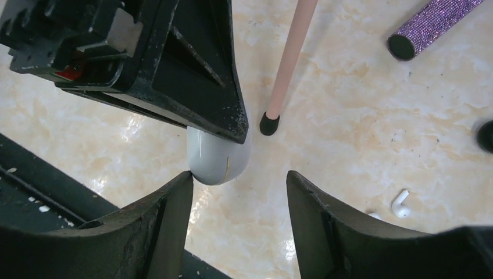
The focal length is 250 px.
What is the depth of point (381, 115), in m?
0.29
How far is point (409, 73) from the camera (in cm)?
29.5
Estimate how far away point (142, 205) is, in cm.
9.2
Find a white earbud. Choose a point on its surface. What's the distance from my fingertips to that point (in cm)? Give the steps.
Where the fingertips would meet: at (239, 176), depth ≈ 14.9 cm
White earbud: at (401, 210), depth ≈ 27.0 cm
Forward = object depth - fingertip depth = 27.0 - 14.9 = 12.1 cm
Right of the fingertips ≈ 17.2 cm
Down from the fingertips ≈ 5.5 cm
Distance = √(forward² + right² + down²) = √(12.1² + 17.2² + 5.5²) = 21.7 cm
